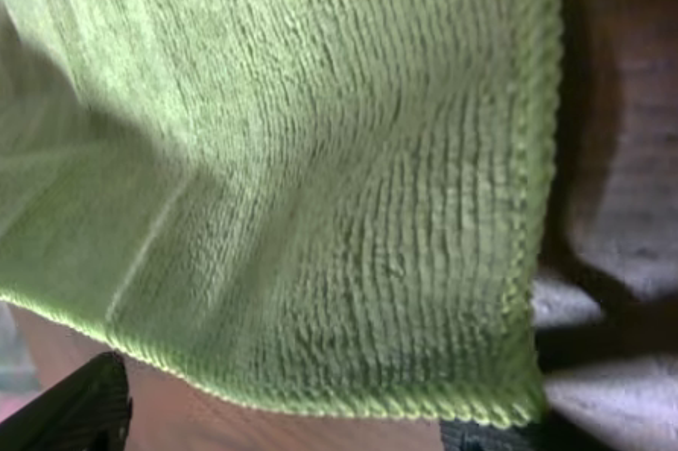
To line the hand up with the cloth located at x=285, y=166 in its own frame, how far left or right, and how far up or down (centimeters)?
Go 0.1 cm right and 3.6 cm up.
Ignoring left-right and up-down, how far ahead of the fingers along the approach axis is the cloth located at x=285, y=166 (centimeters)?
Close to 2.8 cm.
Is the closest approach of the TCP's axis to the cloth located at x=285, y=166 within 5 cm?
Yes.
